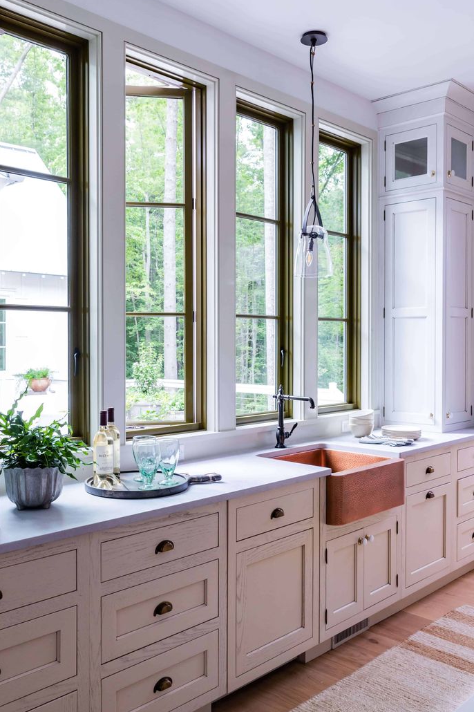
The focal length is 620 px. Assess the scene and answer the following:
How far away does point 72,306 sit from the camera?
249 cm

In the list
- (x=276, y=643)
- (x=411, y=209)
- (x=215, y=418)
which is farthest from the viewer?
(x=411, y=209)

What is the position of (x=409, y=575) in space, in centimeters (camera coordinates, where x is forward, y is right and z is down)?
(317, 87, 111)

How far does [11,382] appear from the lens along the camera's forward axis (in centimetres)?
234

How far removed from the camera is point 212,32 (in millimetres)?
2889

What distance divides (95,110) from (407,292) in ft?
7.25

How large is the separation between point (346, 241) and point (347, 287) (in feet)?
0.96

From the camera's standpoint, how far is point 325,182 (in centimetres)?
377

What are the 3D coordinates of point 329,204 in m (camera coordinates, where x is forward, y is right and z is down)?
(3.82, 0.57, -0.92)

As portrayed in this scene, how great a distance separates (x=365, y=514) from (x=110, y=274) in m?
1.49

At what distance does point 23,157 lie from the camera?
2.35 meters

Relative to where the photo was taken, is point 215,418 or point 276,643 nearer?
point 276,643

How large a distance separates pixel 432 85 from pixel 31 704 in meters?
3.59

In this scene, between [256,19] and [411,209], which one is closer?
[256,19]

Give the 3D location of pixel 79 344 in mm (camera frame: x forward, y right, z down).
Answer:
(2501, -635, -46)

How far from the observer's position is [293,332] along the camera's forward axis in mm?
3489

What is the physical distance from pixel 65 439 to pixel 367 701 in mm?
1504

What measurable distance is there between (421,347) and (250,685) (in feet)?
7.16

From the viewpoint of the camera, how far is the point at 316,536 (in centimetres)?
258

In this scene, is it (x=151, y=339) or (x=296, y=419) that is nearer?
(x=151, y=339)

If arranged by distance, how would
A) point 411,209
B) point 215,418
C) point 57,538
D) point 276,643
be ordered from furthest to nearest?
point 411,209, point 215,418, point 276,643, point 57,538

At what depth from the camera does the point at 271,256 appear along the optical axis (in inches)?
135

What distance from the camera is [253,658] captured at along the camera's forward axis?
7.59 feet
